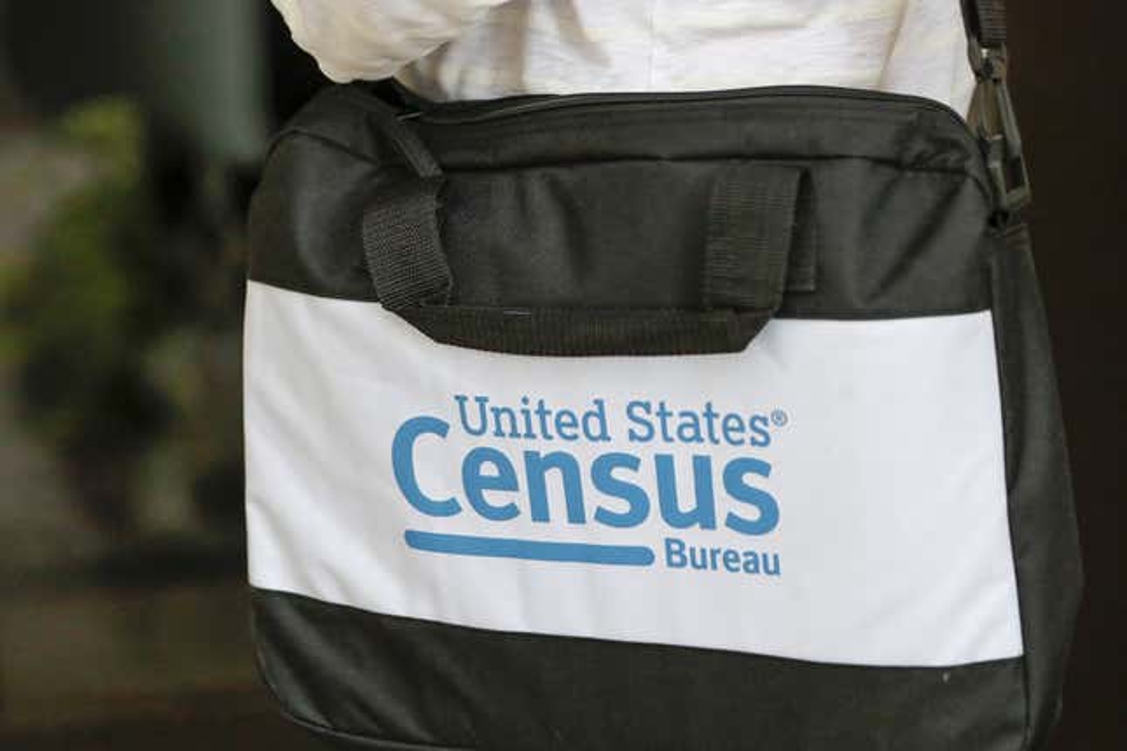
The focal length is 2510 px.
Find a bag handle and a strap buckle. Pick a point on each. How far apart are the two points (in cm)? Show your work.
Bag handle: at (725, 294), depth ≈ 121.5 cm
Strap buckle: at (1000, 130), depth ≈ 125.4 cm
Offset in the image plane ≈ 16.3 cm
Depth offset = 125.4 - 121.5 = 3.9 cm
Straight-line distance = √(offset in the image plane² + depth offset²) = √(16.3² + 3.9²) = 16.8 cm
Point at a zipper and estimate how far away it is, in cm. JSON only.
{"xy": [657, 102], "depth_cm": 124.1}
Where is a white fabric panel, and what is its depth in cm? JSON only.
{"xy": [792, 393], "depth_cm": 121.7}
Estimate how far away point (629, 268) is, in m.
1.250
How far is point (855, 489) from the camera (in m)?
1.211
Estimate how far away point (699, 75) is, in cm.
124.5
